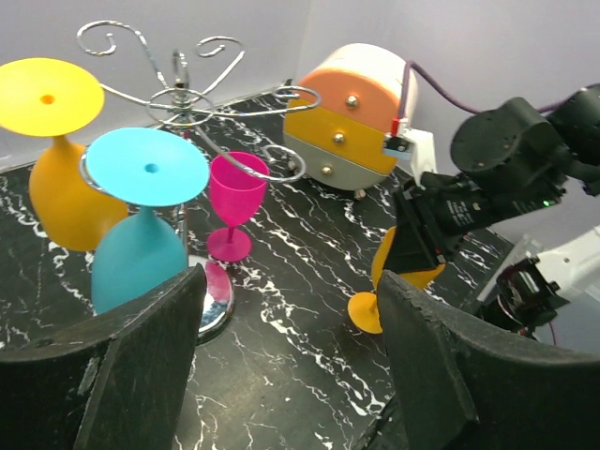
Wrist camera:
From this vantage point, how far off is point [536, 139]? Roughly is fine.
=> 29 cm.
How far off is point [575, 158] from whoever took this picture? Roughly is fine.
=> I'd estimate 29 cm.
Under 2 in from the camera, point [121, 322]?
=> Nope.
